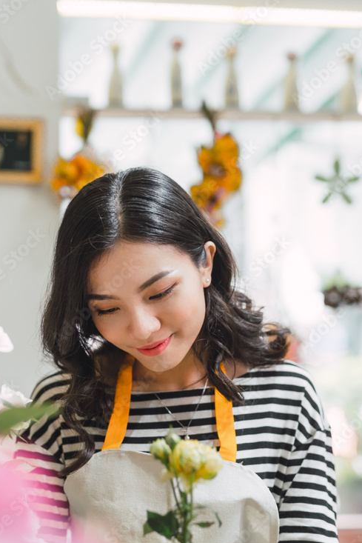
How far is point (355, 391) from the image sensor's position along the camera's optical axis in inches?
113

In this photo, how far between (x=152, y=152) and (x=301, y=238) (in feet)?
2.45

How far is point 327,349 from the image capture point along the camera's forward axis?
2.94 m

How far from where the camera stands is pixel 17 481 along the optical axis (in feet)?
0.78

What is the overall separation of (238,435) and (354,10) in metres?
2.25

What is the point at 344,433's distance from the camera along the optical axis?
2.76 meters

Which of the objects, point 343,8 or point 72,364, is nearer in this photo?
point 72,364

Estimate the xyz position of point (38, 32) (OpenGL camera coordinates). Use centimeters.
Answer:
(-57, 94, -263)

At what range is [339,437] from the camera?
2.75 meters

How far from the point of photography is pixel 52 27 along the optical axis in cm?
263

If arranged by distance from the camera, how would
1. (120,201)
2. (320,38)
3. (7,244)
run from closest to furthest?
(120,201) → (7,244) → (320,38)

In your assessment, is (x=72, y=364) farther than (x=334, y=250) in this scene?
No

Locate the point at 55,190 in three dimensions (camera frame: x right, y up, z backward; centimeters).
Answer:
(-48, 31, -250)

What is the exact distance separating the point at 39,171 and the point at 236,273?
1523mm

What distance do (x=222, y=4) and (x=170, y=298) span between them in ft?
6.83

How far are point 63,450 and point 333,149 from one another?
2.10 metres

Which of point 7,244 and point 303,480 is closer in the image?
point 303,480

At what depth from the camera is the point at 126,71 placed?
346 centimetres

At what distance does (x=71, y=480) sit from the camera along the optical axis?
1.11 meters

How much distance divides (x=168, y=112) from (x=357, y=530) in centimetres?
180

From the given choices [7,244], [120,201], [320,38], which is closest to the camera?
[120,201]

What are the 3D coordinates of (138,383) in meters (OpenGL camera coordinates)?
(-0.08, -0.21, -1.24)

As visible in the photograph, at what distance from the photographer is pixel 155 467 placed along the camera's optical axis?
1.07 metres
